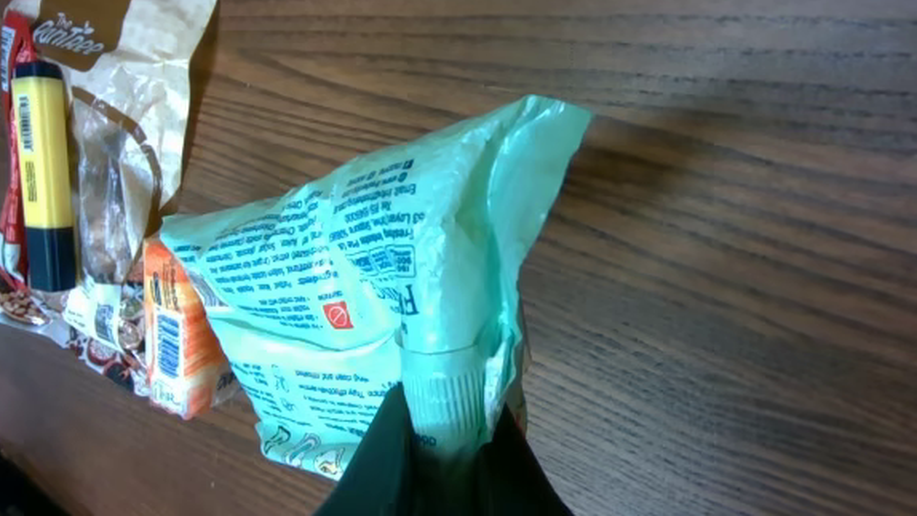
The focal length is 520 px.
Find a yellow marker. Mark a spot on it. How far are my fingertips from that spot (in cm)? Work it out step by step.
Where the fingertips would meet: at (453, 416), depth ~ 9.5 cm
Yellow marker: at (37, 85), depth ~ 25.3 cm
Forward = object depth - fingertip depth = 25.3 - 9.5 = 15.8 cm
Right of the fingertips ~ -20.6 cm
Down from the fingertips ~ -10.5 cm
Distance = sqrt(forward**2 + right**2 + down**2) = sqrt(15.8**2 + (-20.6)**2 + (-10.5)**2) = 28.0 cm
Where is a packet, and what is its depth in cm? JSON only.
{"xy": [411, 305], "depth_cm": 7.6}
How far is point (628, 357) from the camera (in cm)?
17.0
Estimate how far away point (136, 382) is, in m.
0.28
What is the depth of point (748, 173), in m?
0.14
